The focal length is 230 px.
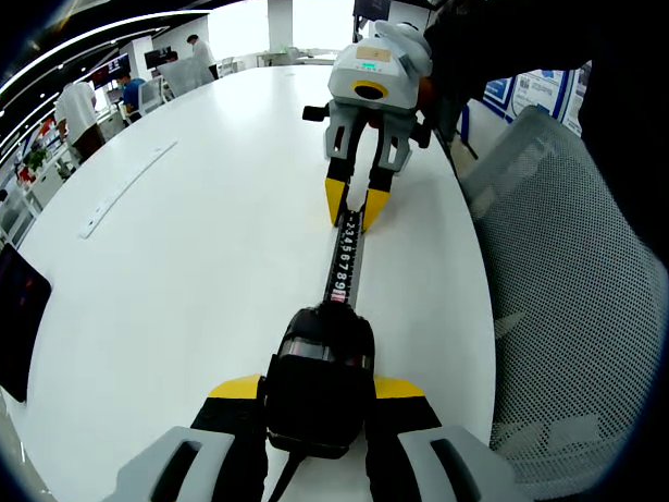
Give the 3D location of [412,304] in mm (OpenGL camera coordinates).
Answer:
(72, -48, -198)

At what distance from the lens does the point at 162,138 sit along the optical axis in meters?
0.430

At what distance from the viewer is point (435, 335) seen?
0.181 meters

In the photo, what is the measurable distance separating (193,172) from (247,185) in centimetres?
12.4

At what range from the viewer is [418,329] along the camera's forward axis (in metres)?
0.184

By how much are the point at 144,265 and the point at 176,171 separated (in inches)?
7.99

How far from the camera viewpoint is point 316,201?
0.273m

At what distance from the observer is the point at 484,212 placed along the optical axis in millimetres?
303

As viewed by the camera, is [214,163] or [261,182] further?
[214,163]

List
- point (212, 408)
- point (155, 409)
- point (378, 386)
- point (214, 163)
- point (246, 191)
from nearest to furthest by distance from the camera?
point (212, 408) < point (378, 386) < point (155, 409) < point (246, 191) < point (214, 163)

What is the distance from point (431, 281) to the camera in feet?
0.705

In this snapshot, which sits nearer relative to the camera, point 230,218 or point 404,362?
point 404,362

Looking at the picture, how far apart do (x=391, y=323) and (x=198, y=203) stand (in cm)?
27.4

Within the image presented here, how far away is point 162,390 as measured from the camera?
0.421 feet

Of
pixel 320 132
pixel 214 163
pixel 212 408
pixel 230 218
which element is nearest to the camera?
pixel 212 408

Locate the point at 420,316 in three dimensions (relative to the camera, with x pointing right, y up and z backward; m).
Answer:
(0.077, -0.057, -0.191)

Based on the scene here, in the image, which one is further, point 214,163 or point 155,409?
point 214,163

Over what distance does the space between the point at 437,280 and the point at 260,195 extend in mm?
230

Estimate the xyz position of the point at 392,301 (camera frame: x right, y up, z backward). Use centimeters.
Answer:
(5.2, -4.4, -20.0)

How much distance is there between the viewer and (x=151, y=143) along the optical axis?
1.385 ft

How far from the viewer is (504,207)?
0.874 feet

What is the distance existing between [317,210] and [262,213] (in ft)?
0.207

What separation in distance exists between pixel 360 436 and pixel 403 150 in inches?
9.73
